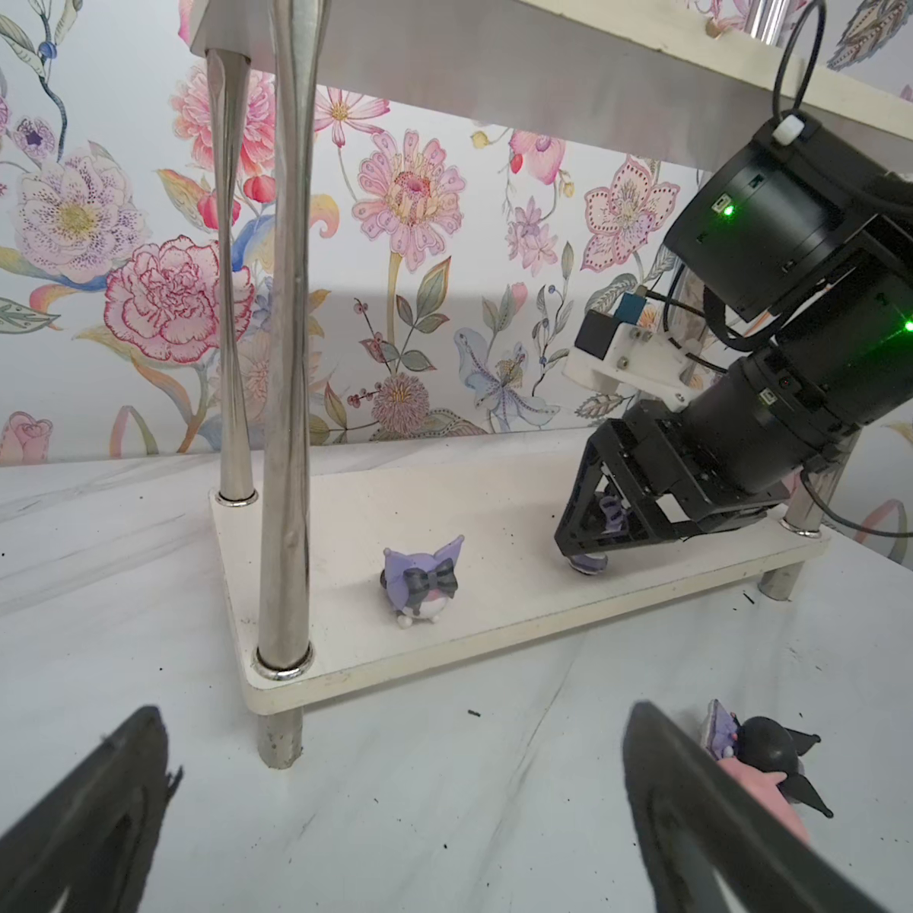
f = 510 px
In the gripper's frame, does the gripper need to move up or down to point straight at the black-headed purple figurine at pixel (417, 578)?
Down

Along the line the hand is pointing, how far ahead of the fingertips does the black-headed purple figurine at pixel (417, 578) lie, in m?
Approximately 0.150 meters

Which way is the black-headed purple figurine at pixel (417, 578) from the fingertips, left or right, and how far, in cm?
1.3 centimeters to the right

